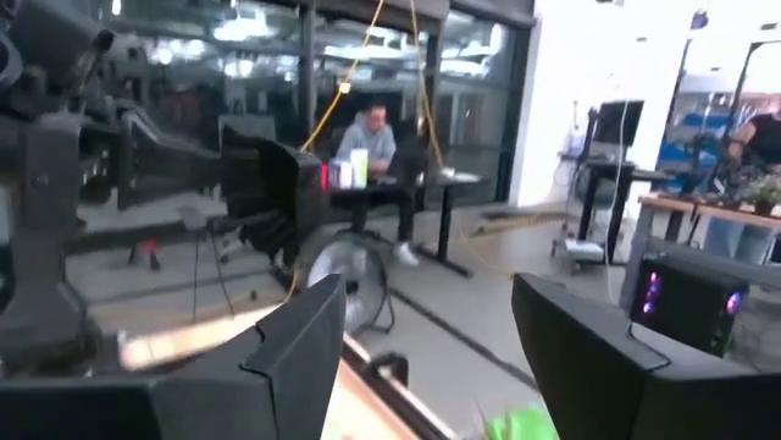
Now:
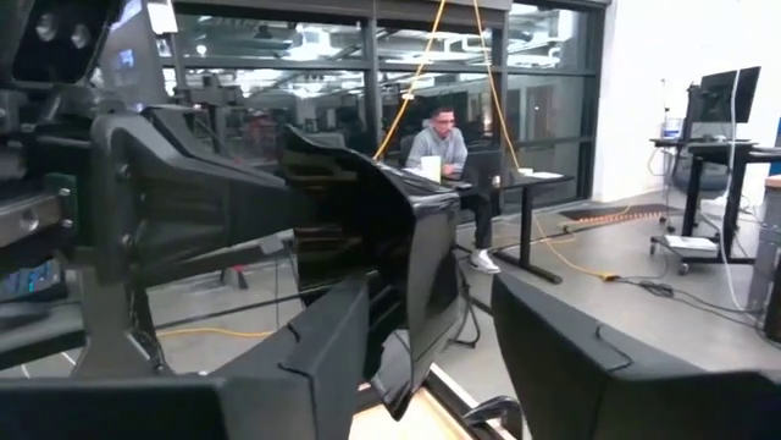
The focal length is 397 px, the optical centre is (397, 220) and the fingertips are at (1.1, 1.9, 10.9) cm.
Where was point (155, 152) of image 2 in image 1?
[149, 135]
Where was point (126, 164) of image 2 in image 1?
[136, 142]
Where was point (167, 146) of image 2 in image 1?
[150, 131]
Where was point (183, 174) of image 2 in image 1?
[162, 148]
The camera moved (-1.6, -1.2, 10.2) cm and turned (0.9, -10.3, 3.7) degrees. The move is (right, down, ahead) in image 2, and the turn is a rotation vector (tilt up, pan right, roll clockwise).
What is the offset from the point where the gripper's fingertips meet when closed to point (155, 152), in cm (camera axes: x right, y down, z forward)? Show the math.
In image 1: (149, 135)
Lens distortion: small
Corrected for the turn = (149, 135) rotated by (-0.9, 10.3, -3.7) degrees = (235, 161)
Parallax in x = 235 - 155 = 80 px
Pixels from centre = 235 - 397 = -162 px
Depth = (focal length × move right - pixels from centre × move ahead) / parallax = (397 × (-1.6) - (-162) × 10.2) / 80 = (-635.2 - (-1652.4)) / 80 = 1017.2 / 80 = 12.7 cm
Right of the camera = (x - centre x) × depth / focal length = (155 - 397) × 12.7 / 397 = -7.7 cm
Down from the camera = (y - centre y) × depth / focal length = (152 - 220) × 12.7 / 397 = -2.2 cm
From the fingertips = (right, down, depth) - fingertips = (-7.7, -2.2, 12.7) - (1.1, 1.9, 10.9) = (-8.8, -4.1, 1.8) cm
Between the fingers? no
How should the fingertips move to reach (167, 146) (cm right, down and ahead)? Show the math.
In image 1: (150, 131)
Lens distortion: small
Corrected for the turn = (150, 131) rotated by (-0.9, 10.3, -3.7) degrees = (236, 158)
Parallax in x = 236 - 167 = 69 px
Pixels from centre = 236 - 397 = -161 px
Depth = (focal length × move right - pixels from centre × move ahead) / parallax = (397 × (-1.6) - (-161) × 10.2) / 69 = (-635.2 - (-1642.2)) / 69 = 1007 / 69 = 14.6 cm
Right of the camera = (x - centre x) × depth / focal length = (167 - 397) × 14.6 / 397 = -8.5 cm
Down from the camera = (y - centre y) × depth / focal length = (146 - 220) × 14.6 / 397 = -2.7 cm
From the fingertips = (right, down, depth) - fingertips = (-8.5, -2.7, 14.6) - (1.1, 1.9, 10.9) = (-9.6, -4.6, 3.7) cm
Between the fingers? no
